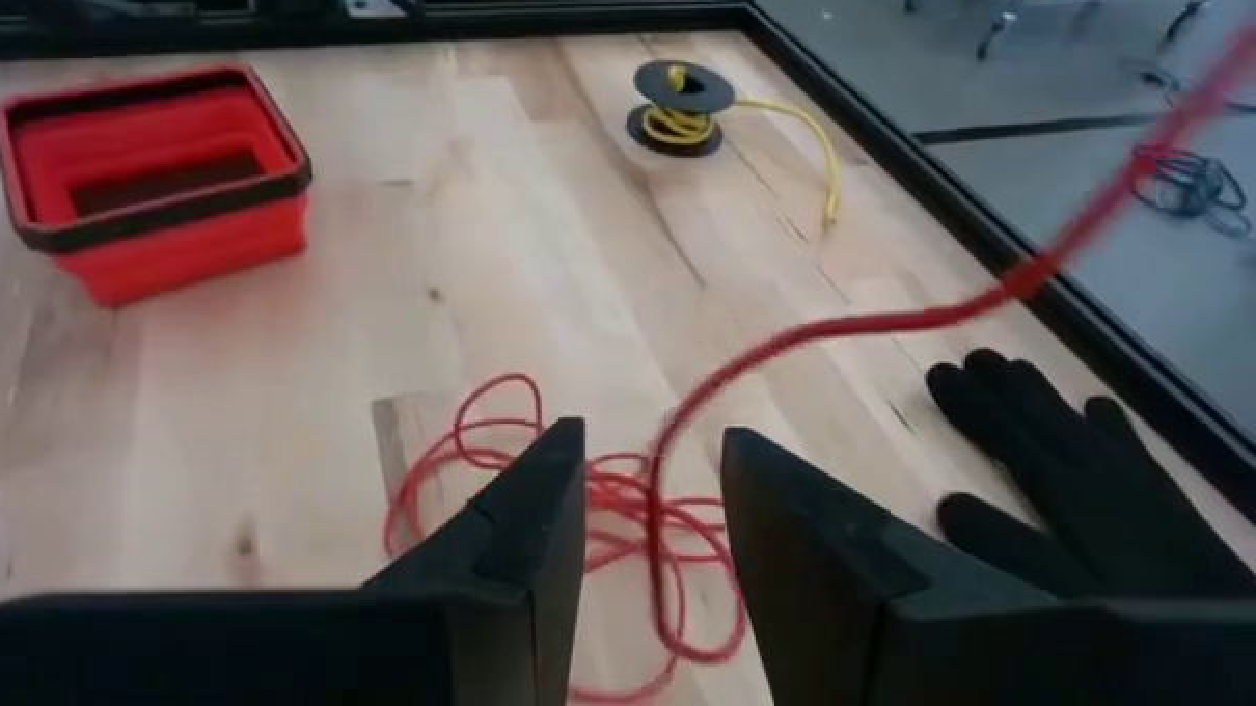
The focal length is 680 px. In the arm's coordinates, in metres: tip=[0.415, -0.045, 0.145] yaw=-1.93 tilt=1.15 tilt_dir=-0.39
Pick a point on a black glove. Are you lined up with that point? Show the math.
Black glove: at (1061, 468)
Where the gripper would land if lowered vertically: below the picture
Error right in the picture ≈ 0.200 m
Error up in the picture ≈ 0.101 m
Picture right, in the arm's axes = (cos(yaw), sin(yaw)) = (cos(-1.93), sin(-1.93)) = (-0.352, -0.936)
Picture up, in the arm's axes = (-sin(yaw), cos(yaw)) = (0.936, -0.352)
Move = error right × picture right + error up × picture up = 0.200 × (-0.352, -0.936) + 0.101 × (0.936, -0.352) = (0.024, -0.223) m
New position = tip + move = (0.415, -0.045) + (0.024, -0.223) = (0.439, -0.268) m
Distance to move = √(0.024² + (-0.223)²) = 0.224 m
Lined up (within 0.02 m)? 0.224 ≥ 0.02, so no
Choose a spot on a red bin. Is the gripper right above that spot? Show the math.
Red bin: at (146, 167)
Where the gripper would land if lowered vertically: below the picture
Error right in the picture ≈ -0.244 m
Error up in the picture ≈ 0.250 m
Picture right, in the arm's axes = (cos(yaw), sin(yaw)) = (cos(-1.93), sin(-1.93)) = (-0.352, -0.936)
Picture up, in the arm's axes = (-sin(yaw), cos(yaw)) = (0.936, -0.352)
Move = error right × picture right + error up × picture up = -0.244 × (-0.352, -0.936) + 0.250 × (0.936, -0.352) = (0.320, 0.140) m
New position = tip + move = (0.415, -0.045) + (0.320, 0.140) = (0.735, 0.095) m
Distance to move = √(0.320² + 0.140²) = 0.349 m
Lined up (within 0.02 m)? 0.349 ≥ 0.02, so no
